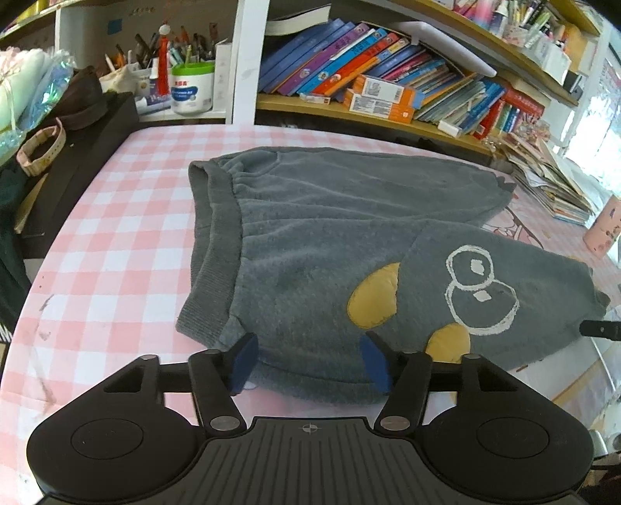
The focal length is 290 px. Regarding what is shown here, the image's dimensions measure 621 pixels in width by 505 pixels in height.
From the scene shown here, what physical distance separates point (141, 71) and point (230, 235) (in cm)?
55.0

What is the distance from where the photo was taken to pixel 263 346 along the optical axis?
7.21 inches

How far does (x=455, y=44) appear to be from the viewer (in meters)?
0.38

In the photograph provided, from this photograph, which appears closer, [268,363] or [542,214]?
[268,363]

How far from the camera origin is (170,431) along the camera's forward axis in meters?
0.05

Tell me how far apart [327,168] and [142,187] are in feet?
0.78

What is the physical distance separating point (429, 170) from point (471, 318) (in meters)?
0.31

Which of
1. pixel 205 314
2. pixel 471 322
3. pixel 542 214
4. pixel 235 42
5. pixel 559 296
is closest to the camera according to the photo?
pixel 205 314

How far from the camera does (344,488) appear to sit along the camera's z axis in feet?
0.13

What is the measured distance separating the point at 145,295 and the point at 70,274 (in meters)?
0.09

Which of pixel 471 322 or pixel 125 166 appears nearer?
pixel 471 322

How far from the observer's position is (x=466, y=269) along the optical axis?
275mm

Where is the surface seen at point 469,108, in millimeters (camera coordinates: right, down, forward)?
(407, -412, 585)

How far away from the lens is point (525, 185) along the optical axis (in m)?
0.60

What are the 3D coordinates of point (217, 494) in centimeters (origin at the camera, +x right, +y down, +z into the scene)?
(-1.7, 4.0, 3.8)

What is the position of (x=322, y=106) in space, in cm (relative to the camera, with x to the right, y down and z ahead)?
(2.1, -31.4, 50.3)

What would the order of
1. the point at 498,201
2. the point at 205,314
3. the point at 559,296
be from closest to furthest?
the point at 205,314, the point at 559,296, the point at 498,201

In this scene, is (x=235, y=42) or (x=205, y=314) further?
(x=235, y=42)

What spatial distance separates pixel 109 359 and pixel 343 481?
0.19 m

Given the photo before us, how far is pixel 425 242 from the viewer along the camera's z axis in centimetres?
27.0

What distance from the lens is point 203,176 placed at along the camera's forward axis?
0.30 metres

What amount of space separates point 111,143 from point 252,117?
0.820 feet

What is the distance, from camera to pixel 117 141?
352 mm
